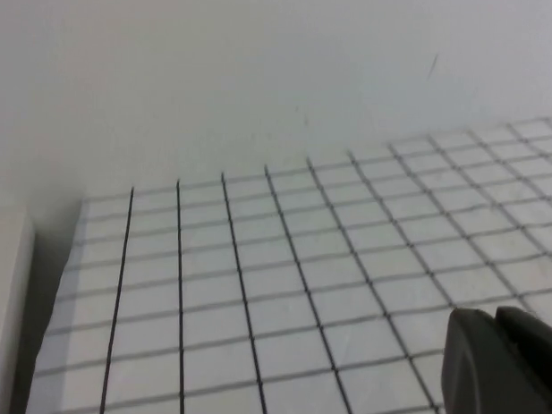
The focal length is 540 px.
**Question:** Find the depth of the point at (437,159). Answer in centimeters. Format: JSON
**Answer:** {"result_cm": 59.7}

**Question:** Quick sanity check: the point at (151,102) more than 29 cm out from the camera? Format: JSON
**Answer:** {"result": true}

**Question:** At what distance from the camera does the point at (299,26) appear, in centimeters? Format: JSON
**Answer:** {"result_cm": 54.0}

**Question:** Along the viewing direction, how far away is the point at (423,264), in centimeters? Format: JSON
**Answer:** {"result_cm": 45.4}

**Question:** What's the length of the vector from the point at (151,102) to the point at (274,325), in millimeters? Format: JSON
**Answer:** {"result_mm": 274}

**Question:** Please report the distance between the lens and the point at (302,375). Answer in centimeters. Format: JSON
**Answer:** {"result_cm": 36.8}

